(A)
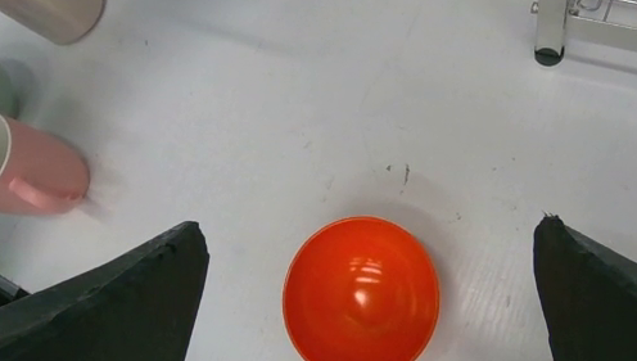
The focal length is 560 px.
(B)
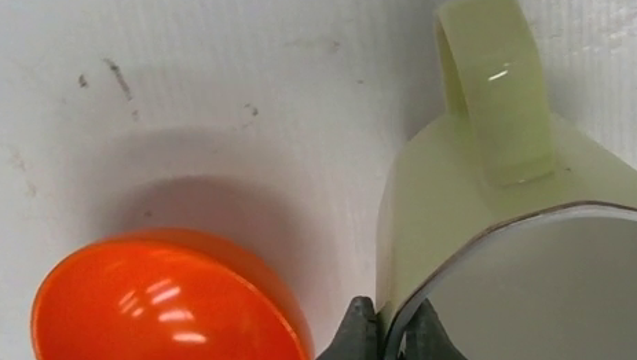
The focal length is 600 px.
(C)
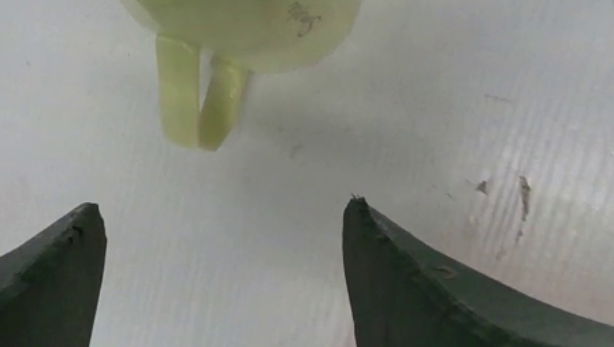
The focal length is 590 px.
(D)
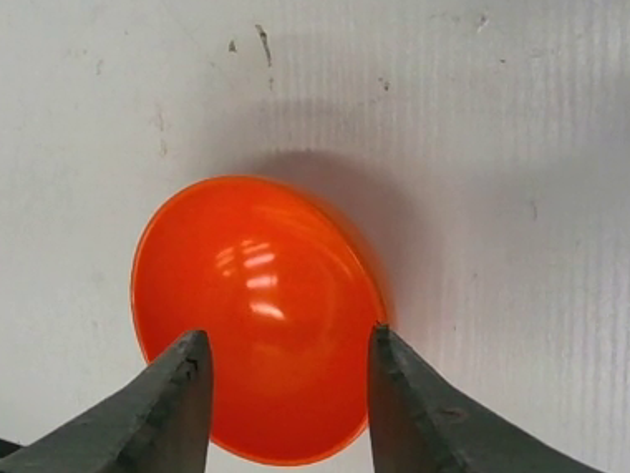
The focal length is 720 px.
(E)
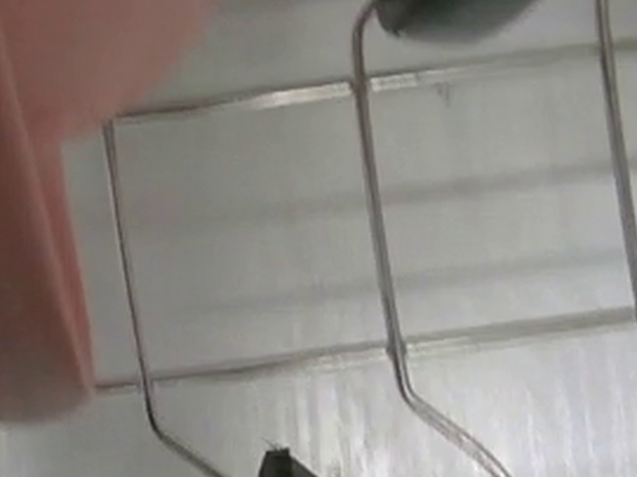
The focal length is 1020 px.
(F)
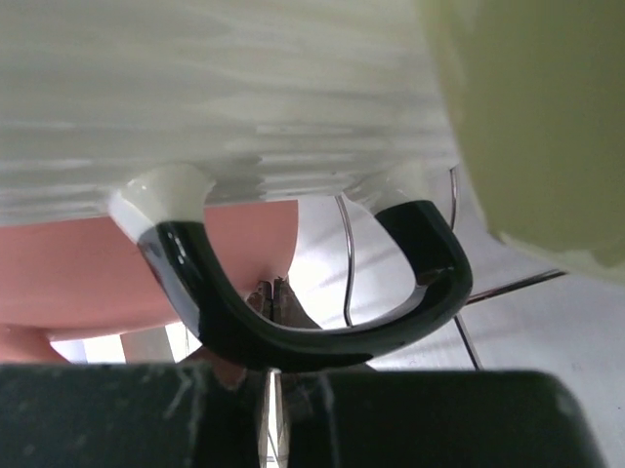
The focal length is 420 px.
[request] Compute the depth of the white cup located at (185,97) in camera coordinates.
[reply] ~5.7 cm.
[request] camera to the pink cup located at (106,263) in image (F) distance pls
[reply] ~10.4 cm.
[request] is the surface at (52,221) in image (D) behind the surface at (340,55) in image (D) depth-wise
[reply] Yes.
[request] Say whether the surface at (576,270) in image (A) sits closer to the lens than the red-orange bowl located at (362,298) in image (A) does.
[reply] Yes.
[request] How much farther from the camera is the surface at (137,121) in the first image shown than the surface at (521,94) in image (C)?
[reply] 32.7 cm.
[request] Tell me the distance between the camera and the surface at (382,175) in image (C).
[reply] ~25.7 cm.
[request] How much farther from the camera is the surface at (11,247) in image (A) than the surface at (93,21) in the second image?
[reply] 33.8 cm.
